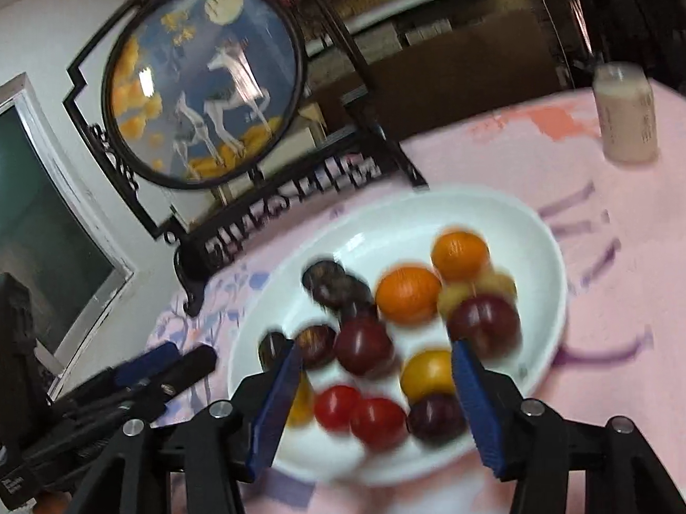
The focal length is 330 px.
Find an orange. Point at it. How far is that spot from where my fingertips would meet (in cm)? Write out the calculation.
Where the fingertips would meet: pixel (381, 353), depth ≈ 12.9 cm
Orange: pixel (408, 291), depth ≈ 20.5 cm
Forward = object depth − fingertip depth = 20.5 − 12.9 = 7.6 cm
Right of the fingertips ≈ 1.7 cm
Down from the fingertips ≈ -1.9 cm
Total distance = √(forward² + right² + down²) = √(7.6² + 1.7² + (-1.9)²) = 8.0 cm
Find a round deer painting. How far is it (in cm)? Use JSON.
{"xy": [203, 78], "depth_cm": 32.7}
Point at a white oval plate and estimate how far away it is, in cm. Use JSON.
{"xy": [390, 232], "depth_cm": 30.7}
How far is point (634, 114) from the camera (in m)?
0.199
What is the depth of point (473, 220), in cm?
25.7
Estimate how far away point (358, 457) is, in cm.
15.7
